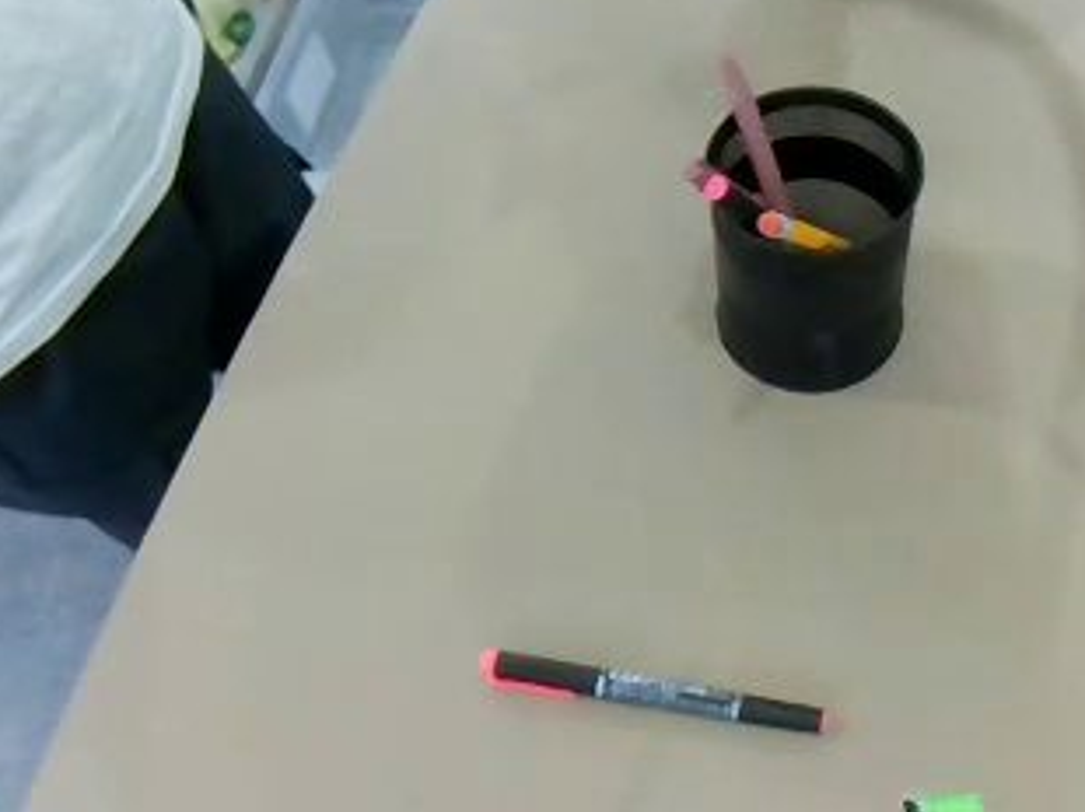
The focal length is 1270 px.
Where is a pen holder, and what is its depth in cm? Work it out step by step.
Position in the image: (810, 320)
Opposite edges: (790, 386), (832, 88)
Span in pixels = √((832 - 790)² + (386 - 88)²) = 301 px
Real span ≈ 12.4 cm
Depth = focal length · real span / span in pixels = 1270 · 12.4 / 301 = 52.3 cm
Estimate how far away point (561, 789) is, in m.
0.476
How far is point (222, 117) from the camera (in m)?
0.898
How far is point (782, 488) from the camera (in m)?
0.514
